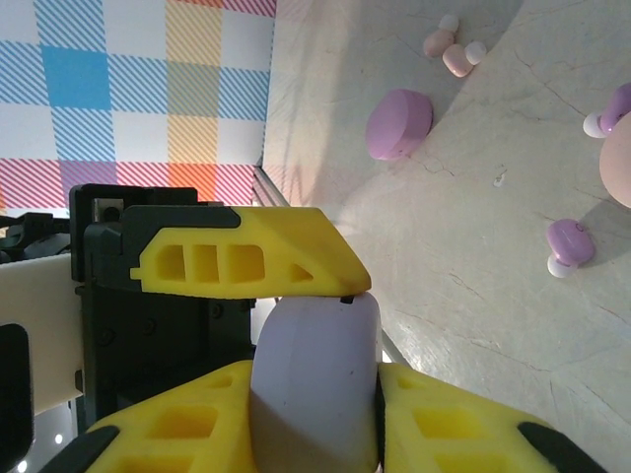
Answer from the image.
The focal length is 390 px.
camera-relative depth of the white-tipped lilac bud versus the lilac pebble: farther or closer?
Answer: Closer
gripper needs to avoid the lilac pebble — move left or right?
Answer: Left
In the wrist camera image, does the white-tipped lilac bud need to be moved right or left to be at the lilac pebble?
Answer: Left
